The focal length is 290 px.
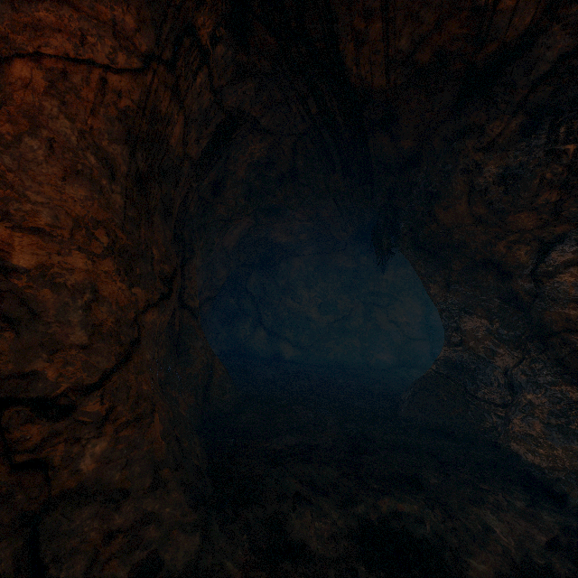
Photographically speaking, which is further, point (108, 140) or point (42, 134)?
point (108, 140)

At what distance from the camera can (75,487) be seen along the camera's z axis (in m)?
1.89

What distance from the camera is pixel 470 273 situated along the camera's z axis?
532 centimetres

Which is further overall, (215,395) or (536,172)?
(215,395)

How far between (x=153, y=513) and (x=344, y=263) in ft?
31.8

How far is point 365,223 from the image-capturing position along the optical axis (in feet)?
29.8

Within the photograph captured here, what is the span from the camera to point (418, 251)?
6117 mm

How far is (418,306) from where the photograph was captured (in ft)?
38.6

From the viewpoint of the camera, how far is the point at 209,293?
27.2 feet

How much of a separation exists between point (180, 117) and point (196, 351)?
3.60 meters

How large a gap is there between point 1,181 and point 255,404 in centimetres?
474

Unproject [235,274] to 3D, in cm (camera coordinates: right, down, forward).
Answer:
(-190, -53, 1024)

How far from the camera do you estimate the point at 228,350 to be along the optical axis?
35.1 ft

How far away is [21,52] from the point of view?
6.23 ft

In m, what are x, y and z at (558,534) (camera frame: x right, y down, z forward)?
(2.48, 2.26, 2.66)

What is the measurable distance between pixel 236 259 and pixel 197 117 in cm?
541

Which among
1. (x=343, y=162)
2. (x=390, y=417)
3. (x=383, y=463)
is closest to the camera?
(x=383, y=463)

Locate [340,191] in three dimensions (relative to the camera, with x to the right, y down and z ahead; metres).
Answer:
(1.23, -2.30, 6.86)

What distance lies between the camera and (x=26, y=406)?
5.76ft

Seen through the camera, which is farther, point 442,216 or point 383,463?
point 442,216

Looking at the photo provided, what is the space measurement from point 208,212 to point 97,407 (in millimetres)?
4413

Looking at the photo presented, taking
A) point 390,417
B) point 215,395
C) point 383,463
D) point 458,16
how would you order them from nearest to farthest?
point 458,16
point 383,463
point 215,395
point 390,417

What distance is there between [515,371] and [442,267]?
226 centimetres
